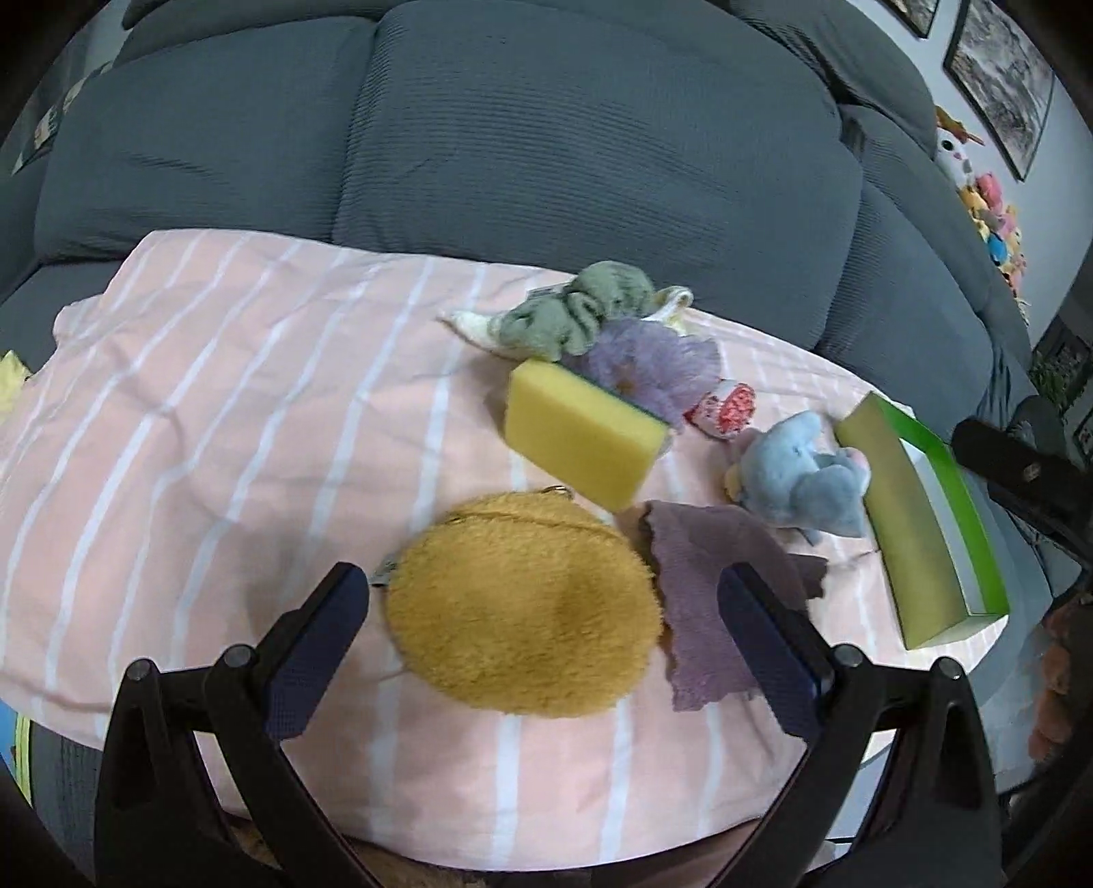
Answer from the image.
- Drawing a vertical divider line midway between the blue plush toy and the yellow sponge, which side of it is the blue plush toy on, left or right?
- Right.
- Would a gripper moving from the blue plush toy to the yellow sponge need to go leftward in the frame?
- Yes.
